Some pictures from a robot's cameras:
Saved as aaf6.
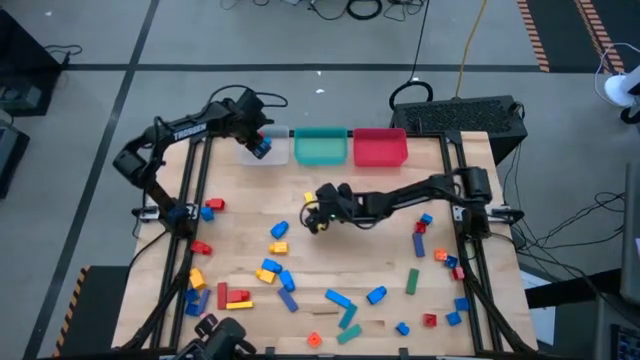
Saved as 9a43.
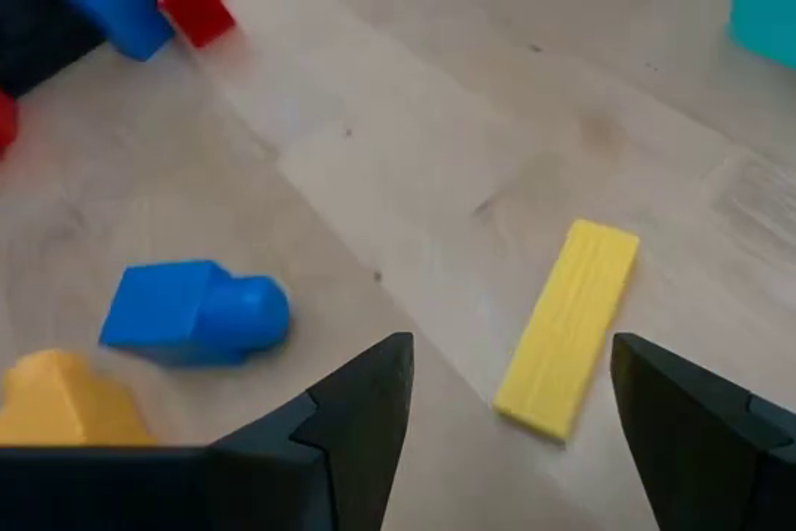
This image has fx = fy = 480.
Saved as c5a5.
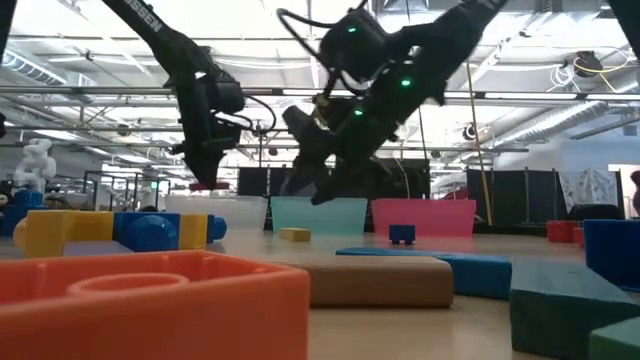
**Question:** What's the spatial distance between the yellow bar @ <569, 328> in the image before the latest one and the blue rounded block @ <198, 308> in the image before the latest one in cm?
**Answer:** around 12.6 cm

